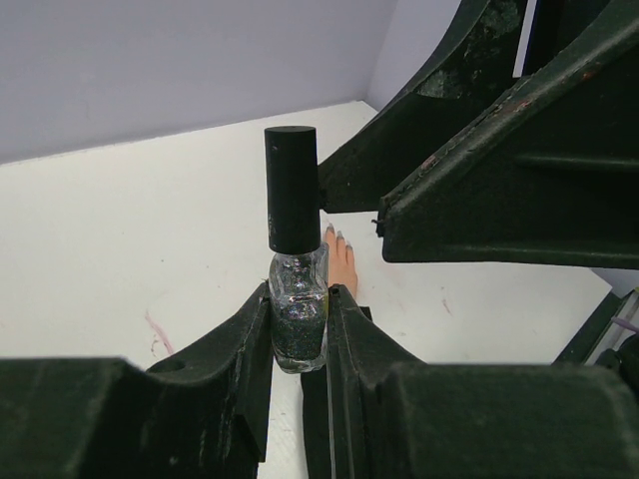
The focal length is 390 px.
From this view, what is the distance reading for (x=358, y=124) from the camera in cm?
93.1

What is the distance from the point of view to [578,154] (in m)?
0.084

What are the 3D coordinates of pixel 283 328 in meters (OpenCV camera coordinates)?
(-0.011, 0.025, 0.114)

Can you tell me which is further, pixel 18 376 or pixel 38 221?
pixel 38 221

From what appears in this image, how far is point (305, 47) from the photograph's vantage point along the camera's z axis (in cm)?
80.7

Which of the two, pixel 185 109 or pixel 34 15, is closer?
pixel 34 15

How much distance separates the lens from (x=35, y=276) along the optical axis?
0.466 metres

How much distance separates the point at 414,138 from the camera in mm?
132

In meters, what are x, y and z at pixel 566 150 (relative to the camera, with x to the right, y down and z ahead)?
(0.053, -0.020, 0.084)

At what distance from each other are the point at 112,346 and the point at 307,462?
0.246 meters

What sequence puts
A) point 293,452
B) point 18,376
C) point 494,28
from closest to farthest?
point 18,376
point 494,28
point 293,452

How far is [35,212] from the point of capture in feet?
1.746

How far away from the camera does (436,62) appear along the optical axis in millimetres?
131

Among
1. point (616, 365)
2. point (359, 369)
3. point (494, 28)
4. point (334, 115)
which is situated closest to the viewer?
point (359, 369)

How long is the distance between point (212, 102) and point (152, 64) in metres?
0.138

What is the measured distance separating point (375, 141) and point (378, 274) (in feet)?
1.596

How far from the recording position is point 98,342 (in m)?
0.431

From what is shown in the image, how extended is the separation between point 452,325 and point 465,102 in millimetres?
486

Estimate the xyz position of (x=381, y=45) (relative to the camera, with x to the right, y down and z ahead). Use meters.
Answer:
(0.146, -0.486, 0.948)

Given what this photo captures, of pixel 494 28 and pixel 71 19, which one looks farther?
pixel 71 19

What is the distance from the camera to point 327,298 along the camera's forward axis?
12.4 centimetres

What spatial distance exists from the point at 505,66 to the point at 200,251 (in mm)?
485

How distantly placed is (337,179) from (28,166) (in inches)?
25.64
